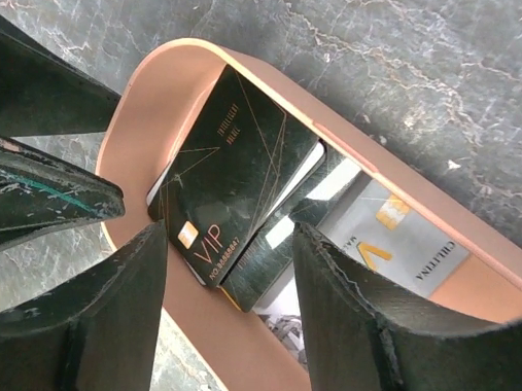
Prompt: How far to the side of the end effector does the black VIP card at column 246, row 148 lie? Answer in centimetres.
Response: 0.7 right

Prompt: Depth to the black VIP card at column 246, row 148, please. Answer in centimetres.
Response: 18.2

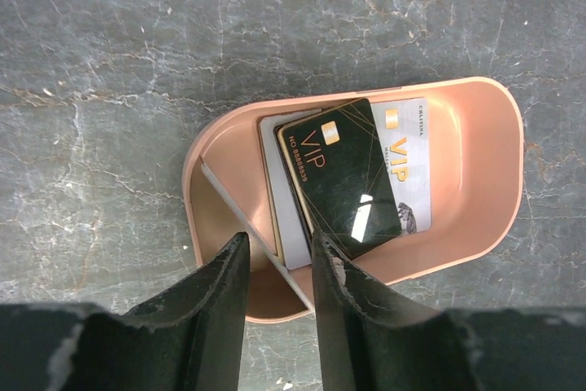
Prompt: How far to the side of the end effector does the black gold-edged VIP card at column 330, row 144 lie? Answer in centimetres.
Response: 2.7 right

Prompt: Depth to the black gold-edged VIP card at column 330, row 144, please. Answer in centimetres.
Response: 18.8

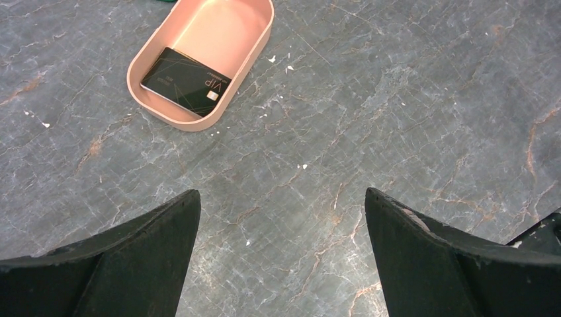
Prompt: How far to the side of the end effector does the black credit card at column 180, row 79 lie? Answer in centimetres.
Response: 11.5 left

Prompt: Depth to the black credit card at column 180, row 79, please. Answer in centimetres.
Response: 32.2

